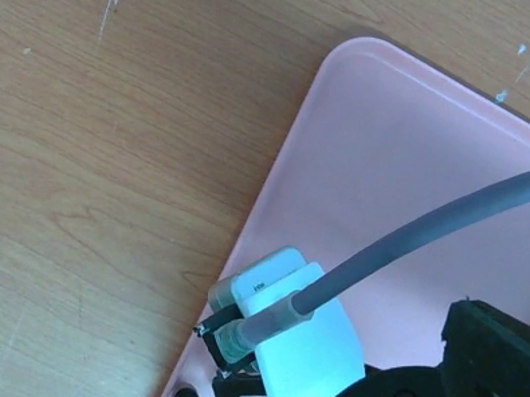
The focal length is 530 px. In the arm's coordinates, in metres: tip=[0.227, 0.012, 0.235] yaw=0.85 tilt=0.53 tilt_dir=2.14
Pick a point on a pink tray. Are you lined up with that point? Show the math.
Pink tray: pixel (388, 141)
Going straight down, the gripper lands at: (141, 230)
Gap right in the picture ≈ 0.158 m
Gap up in the picture ≈ 0.055 m
Picture right, in the arm's axes = (cos(yaw), sin(yaw)) = (cos(0.85), sin(0.85)) = (0.660, 0.751)
Picture up, in the arm's axes = (-sin(yaw), cos(yaw)) = (-0.751, 0.660)
Move = gap right × picture right + gap up × picture up = 0.158 × (0.660, 0.751) + 0.055 × (-0.751, 0.660) = (0.063, 0.155) m
Goal = tip + move = (0.227, 0.012) + (0.063, 0.155) = (0.290, 0.167) m
Length of the move = √(0.063² + 0.155²) = 0.167 m
Lined up (within 0.02 m)? 0.167 ≥ 0.02, so no
